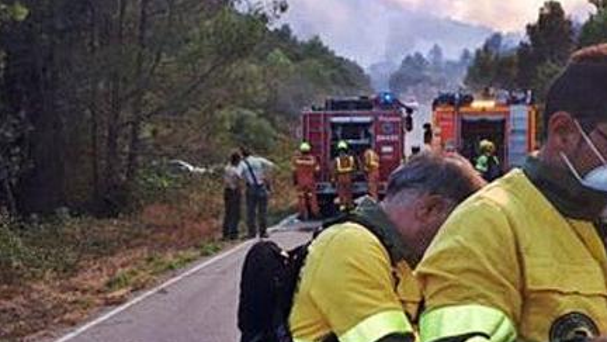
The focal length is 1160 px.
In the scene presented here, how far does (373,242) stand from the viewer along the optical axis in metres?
2.73

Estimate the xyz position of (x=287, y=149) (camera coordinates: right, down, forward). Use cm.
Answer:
(-68, -87, 4825)

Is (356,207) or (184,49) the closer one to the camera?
(356,207)

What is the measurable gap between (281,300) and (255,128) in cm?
4423

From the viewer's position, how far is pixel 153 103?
1075 inches

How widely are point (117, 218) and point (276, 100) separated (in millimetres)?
32721

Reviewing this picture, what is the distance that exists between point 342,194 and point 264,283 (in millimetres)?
19871

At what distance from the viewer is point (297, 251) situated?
3026mm

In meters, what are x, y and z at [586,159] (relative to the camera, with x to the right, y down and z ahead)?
(0.53, -0.02, 2.20)

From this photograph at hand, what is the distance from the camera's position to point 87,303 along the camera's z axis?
12.9 metres

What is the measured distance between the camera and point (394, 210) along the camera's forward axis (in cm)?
280

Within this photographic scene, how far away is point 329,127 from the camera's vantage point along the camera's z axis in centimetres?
2464

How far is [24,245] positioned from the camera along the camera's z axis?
1824cm

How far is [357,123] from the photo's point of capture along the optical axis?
24.8 meters

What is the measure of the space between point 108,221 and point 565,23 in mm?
48647

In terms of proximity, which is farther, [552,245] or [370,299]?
[370,299]

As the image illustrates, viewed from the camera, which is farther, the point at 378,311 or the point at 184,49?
the point at 184,49

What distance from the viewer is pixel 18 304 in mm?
12966

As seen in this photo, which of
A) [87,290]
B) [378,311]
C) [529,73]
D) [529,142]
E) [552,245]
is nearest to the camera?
[552,245]

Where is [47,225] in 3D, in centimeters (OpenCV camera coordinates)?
(-489, 104, 2195)

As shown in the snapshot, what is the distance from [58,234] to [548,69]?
112ft

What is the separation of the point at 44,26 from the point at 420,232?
23587 millimetres

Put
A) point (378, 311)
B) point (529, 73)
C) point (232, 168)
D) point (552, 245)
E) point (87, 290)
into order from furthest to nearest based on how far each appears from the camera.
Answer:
point (529, 73), point (232, 168), point (87, 290), point (378, 311), point (552, 245)
